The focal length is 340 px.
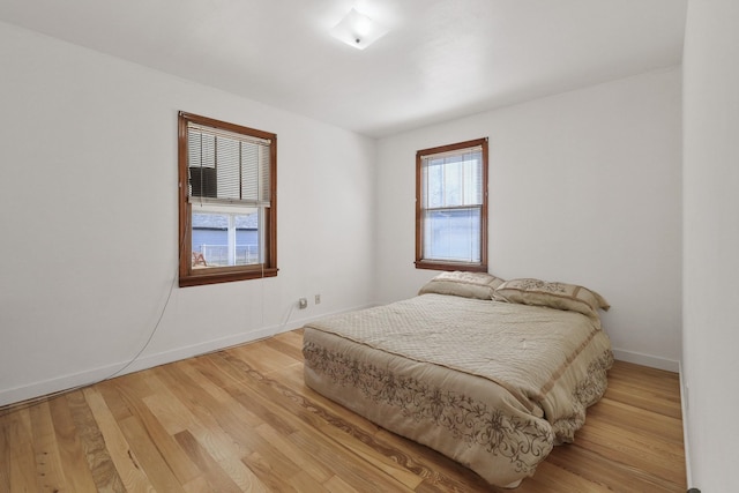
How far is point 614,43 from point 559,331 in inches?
87.4

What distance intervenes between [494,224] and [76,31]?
162 inches

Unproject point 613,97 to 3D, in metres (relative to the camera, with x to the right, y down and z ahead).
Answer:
(2.28, -1.39, 3.14)

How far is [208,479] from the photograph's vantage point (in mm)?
1655

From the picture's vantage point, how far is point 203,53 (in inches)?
107

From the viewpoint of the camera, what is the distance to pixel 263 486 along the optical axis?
1615 millimetres

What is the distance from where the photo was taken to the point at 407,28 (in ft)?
7.70

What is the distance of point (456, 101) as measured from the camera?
3.66m

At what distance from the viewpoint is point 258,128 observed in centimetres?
371

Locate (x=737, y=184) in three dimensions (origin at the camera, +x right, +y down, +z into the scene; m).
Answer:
(0.69, -0.12, 0.63)

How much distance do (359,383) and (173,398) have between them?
4.56 feet

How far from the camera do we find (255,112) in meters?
3.69

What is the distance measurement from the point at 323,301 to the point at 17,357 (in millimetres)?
2817

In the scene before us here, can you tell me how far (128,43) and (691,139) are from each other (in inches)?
149

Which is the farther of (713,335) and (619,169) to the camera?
(619,169)

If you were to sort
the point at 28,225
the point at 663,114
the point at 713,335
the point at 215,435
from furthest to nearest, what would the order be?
1. the point at 663,114
2. the point at 28,225
3. the point at 215,435
4. the point at 713,335

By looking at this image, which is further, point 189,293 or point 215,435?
point 189,293

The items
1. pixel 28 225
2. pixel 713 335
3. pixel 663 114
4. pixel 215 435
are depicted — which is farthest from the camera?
pixel 663 114

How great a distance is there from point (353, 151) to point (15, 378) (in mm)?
4061

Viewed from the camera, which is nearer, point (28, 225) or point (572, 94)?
point (28, 225)

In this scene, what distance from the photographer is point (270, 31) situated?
2.41m

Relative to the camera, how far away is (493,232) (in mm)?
3953

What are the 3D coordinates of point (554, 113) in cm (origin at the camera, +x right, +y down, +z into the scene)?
(191, -137, 348)
